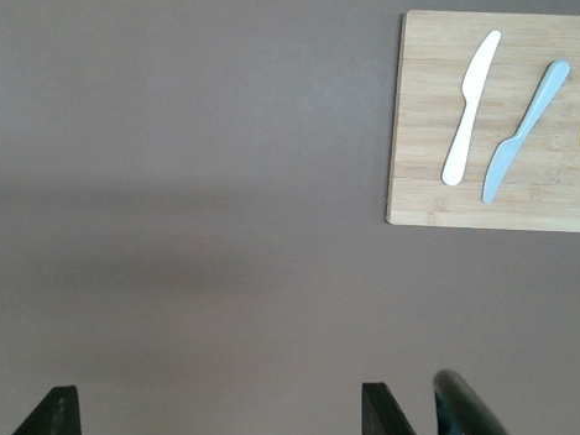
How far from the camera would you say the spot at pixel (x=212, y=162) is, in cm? 55.7 cm or so.
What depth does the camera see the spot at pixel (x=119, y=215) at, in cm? About 56.0 cm.
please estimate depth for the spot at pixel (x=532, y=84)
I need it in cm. Somewhere near 55.3 cm.
